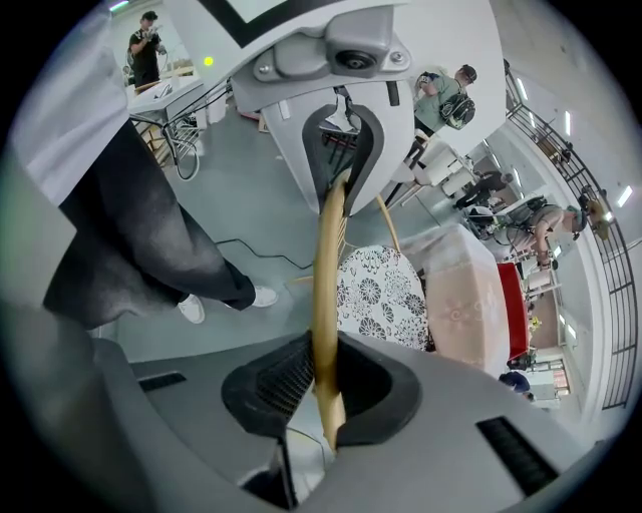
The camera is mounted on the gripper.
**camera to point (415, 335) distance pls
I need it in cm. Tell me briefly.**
41.6 centimeters, roughly.

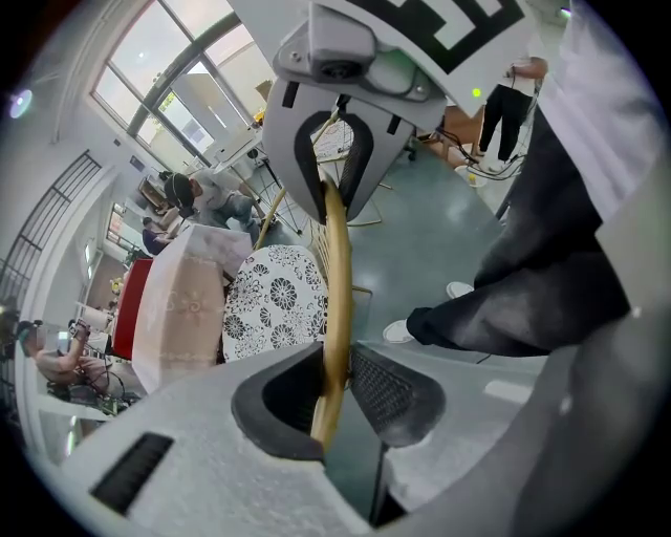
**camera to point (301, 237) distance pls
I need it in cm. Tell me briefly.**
118.4 centimeters, roughly.

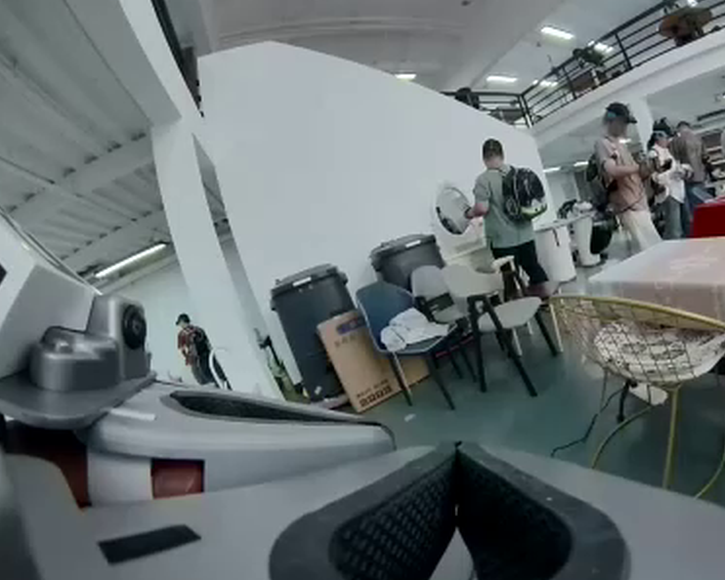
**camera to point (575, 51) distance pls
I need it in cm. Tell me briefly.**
321.5 centimeters, roughly.

